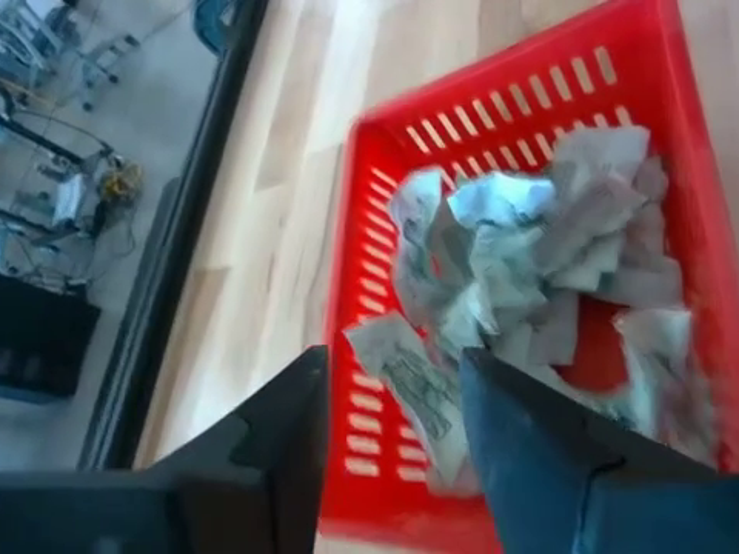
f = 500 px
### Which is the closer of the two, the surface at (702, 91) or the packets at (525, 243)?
packets at (525, 243)

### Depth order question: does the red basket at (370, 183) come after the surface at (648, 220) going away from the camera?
Yes.

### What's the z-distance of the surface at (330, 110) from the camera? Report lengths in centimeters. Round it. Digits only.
32

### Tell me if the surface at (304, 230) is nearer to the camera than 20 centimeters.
No.

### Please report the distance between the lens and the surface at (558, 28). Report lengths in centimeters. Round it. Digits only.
16

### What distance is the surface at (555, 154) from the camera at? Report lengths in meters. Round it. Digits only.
0.18

